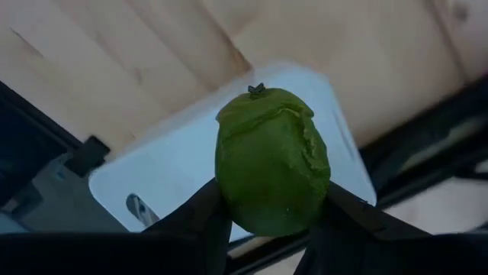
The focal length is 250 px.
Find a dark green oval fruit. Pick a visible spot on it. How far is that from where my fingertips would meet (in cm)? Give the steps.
Where the fingertips would meet: pixel (270, 181), depth ≈ 10.9 cm
Dark green oval fruit: pixel (271, 163), depth ≈ 7.8 cm
Forward = object depth - fingertip depth = 7.8 - 10.9 = -3.1 cm
Right of the fingertips ≈ -0.2 cm
Down from the fingertips ≈ -1.1 cm
Straight-line distance = √(forward² + right² + down²) = √((-3.1)² + (-0.2)² + (-1.1)²) = 3.3 cm
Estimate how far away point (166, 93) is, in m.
0.232
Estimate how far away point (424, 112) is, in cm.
22.5
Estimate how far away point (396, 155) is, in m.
0.229
